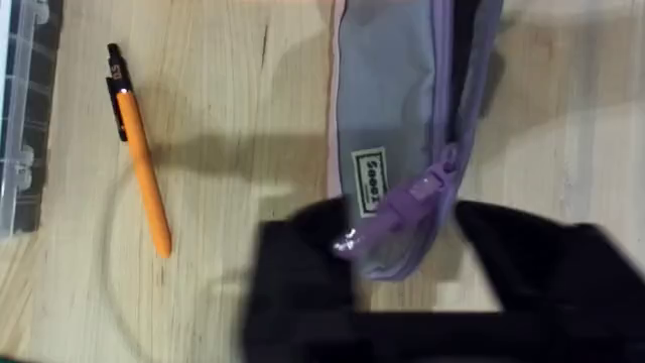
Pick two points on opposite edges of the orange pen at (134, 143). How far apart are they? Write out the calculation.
Real size ≈ 14.5 cm
Opposite edges: (110, 45), (162, 256)
Apparent size = √((162 − 110)² + (256 − 45)²) = 217 px
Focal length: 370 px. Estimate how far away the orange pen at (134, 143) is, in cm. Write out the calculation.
Depth = focal length × real size / apparent size = 370 × 14.5 / 217 = 24.7 cm
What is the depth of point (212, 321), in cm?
25.4
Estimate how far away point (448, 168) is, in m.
0.185
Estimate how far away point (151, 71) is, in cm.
25.3
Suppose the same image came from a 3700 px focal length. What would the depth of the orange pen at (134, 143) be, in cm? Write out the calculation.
Depth = focal length × real size / apparent size = 3700 × 14.5 / 217 = 247.2 cm
